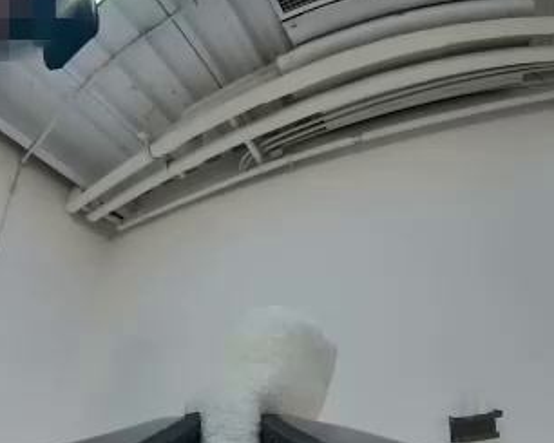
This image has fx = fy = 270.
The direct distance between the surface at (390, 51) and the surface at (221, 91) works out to 1.05 m.
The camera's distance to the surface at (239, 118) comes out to 1.76 m.
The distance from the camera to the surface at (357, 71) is 1.56 m.
